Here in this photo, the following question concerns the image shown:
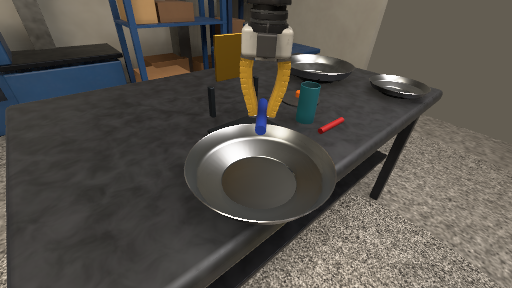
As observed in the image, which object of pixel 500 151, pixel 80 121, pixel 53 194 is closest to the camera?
pixel 53 194

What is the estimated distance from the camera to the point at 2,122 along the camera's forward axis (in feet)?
6.970

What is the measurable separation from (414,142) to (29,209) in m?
2.888

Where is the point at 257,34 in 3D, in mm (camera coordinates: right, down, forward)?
(2, -173, 361)

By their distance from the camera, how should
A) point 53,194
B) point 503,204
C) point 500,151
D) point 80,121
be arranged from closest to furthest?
point 53,194
point 80,121
point 503,204
point 500,151

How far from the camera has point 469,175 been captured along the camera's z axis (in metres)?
1.998

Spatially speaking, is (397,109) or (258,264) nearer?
(258,264)

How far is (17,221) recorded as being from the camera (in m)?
0.469

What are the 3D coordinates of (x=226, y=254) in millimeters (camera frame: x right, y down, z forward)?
(-57, 212, 439)

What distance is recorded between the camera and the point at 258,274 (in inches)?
48.32

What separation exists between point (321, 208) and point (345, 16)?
2.177m

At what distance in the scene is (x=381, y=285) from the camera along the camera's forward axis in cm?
120.9

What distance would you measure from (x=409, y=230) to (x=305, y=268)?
0.778 metres

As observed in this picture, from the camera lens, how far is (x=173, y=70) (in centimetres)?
289.3

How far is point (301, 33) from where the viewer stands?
112.11 inches

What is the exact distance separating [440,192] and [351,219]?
2.809 feet

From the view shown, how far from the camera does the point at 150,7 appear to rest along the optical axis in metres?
2.235

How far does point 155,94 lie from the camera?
103.5 cm

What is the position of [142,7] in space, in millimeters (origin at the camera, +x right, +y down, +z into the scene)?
(-1085, -1305, 2192)

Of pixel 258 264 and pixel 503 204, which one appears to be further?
pixel 503 204

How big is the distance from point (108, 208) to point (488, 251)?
202.7 centimetres

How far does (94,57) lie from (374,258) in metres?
2.961

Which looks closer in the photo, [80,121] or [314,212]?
[80,121]
